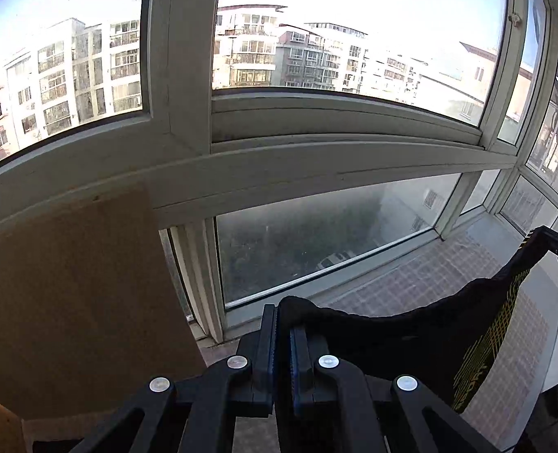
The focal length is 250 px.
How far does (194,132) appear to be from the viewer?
21.9 cm

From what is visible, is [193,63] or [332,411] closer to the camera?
[332,411]

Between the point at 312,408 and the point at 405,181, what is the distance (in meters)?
0.626

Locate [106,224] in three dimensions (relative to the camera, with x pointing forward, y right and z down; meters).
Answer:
(0.217, -0.179, -0.005)

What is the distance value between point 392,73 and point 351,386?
1.521 feet

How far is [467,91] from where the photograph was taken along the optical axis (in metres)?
0.464

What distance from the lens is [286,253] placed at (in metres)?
0.530

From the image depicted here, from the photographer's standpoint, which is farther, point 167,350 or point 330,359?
point 167,350

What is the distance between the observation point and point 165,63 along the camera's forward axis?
0.167 m

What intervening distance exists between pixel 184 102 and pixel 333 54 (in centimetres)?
22.7

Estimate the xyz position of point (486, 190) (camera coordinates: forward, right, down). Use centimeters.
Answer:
(104.0, 115.5, -23.4)

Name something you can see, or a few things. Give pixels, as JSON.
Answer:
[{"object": "black garment", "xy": [410, 337]}]

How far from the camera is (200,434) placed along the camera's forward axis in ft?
0.139

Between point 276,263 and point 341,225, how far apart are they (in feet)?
0.559

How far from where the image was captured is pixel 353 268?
0.666m

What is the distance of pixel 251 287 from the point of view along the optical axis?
550 millimetres

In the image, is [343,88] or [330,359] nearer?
[330,359]

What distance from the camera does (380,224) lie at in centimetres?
64.2
